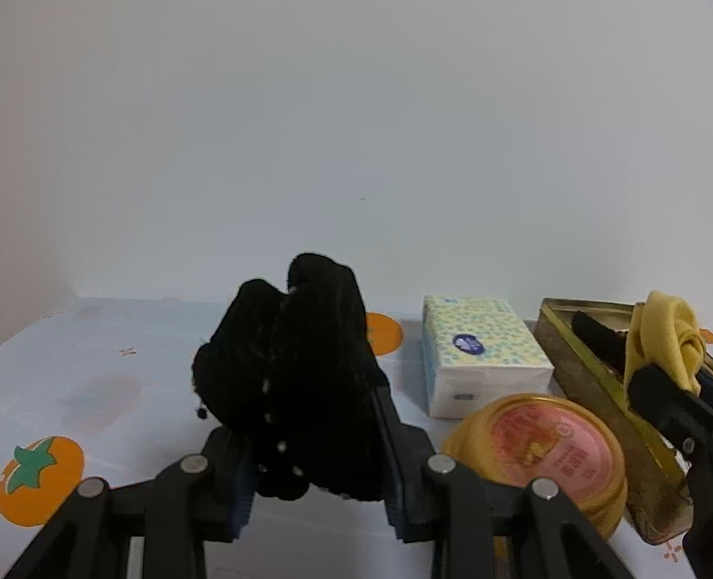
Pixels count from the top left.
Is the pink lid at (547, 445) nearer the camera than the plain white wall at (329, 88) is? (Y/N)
Y.

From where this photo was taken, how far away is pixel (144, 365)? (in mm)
292 millimetres.

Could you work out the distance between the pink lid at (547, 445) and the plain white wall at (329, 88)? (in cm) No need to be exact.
37 centimetres.

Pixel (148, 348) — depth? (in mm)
320 millimetres.

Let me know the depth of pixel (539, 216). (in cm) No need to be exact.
37 centimetres.

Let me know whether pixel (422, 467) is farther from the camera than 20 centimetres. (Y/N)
N.

